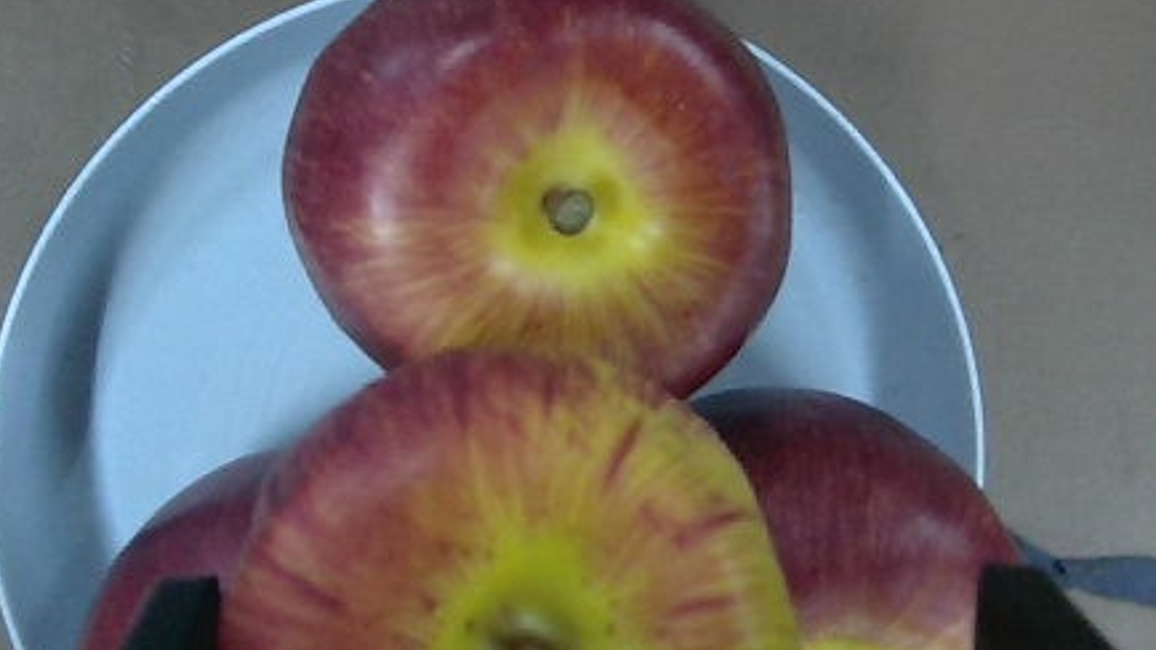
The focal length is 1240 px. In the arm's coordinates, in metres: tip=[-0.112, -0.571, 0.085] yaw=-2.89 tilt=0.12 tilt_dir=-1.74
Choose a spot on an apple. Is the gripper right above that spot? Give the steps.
Apple: at (534, 155)
Going straight down, the gripper lands at: (593, 603)
Gap right in the picture ≈ -0.006 m
Gap up in the picture ≈ 0.058 m
Picture right, in the arm's axes = (cos(yaw), sin(yaw)) = (cos(-2.89), sin(-2.89)) = (-0.969, -0.249)
Picture up, in the arm's axes = (-sin(yaw), cos(yaw)) = (0.249, -0.969)
Move = gap right * picture right + gap up * picture up = -0.006 * (-0.969, -0.249) + 0.058 * (0.249, -0.969) = (0.020, -0.055) m
Target = tip + move = (-0.112, -0.571) + (0.020, -0.055) = (-0.092, -0.626) m
Distance to move = sqrt(0.020^2 + (-0.055)^2) = 0.059 m
Lined up (within 0.02 m)? 0.059 >= 0.02, so no
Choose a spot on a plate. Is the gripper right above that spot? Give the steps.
Plate: at (166, 347)
Going straight down, the gripper lands at: (593, 603)
Gap right in the picture ≈ -0.072 m
Gap up in the picture ≈ 0.024 m
Picture right, in the arm's axes = (cos(yaw), sin(yaw)) = (cos(-2.89), sin(-2.89)) = (-0.969, -0.249)
Picture up, in the arm's axes = (-sin(yaw), cos(yaw)) = (0.249, -0.969)
Move = gap right * picture right + gap up * picture up = -0.072 * (-0.969, -0.249) + 0.024 * (0.249, -0.969) = (0.076, -0.005) m
Target = tip + move = (-0.112, -0.571) + (0.076, -0.005) = (-0.036, -0.576) m
Distance to move = sqrt(0.076^2 + (-0.005)^2) = 0.076 m
Lined up (within 0.02 m)? 0.076 >= 0.02, so no
